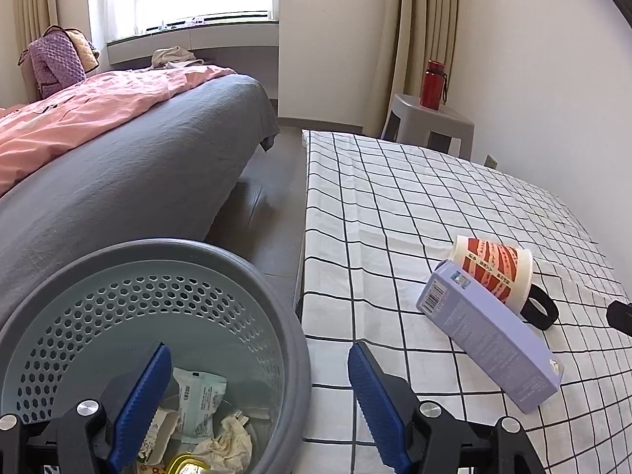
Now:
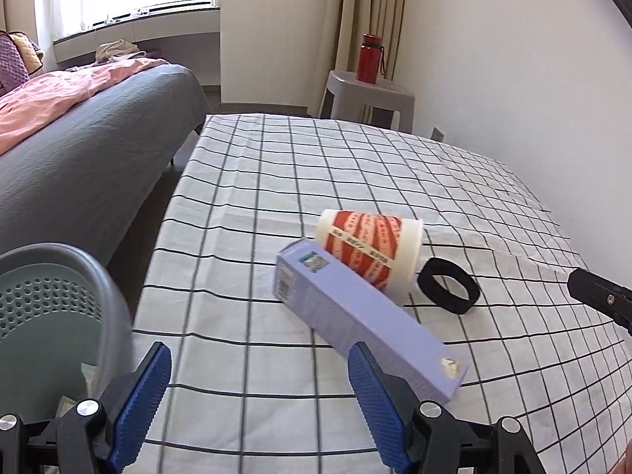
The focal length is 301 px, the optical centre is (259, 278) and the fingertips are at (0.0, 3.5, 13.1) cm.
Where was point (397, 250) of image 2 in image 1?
[516, 274]
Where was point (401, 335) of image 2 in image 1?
[527, 344]
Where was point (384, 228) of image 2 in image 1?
[506, 255]
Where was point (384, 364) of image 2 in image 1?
[515, 368]
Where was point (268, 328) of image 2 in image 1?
[418, 336]
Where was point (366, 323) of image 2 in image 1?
[506, 333]
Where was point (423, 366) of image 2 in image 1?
[544, 368]
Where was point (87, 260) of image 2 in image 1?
[234, 259]
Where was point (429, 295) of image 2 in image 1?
[523, 314]
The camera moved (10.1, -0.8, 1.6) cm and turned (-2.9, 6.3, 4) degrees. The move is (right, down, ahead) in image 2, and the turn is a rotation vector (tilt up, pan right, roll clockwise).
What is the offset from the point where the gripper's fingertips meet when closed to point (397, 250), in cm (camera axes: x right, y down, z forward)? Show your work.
Same point in image 1: (516, 274)
Lens distortion: too large to triangulate
Depth by eye ≈ 19.3 cm
Right of the camera ≈ 9.6 cm
Down from the camera ≈ -1.9 cm
From the fingertips = (right, down, depth) - fingertips = (9.6, -1.9, 19.3) - (0.0, 3.5, 13.1) = (9.6, -5.4, 6.2) cm
Would closing now pinch that exact spot? no
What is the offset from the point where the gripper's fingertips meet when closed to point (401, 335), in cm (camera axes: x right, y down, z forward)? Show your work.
Same point in image 1: (527, 344)
Lens distortion: too large to triangulate
Depth by eye ≈ 16.5 cm
Right of the camera ≈ 8.6 cm
Down from the camera ≈ 3.4 cm
From the fingertips = (right, down, depth) - fingertips = (8.6, 3.4, 16.5) - (0.0, 3.5, 13.1) = (8.6, -0.1, 3.4) cm
Would closing now pinch that exact spot? no
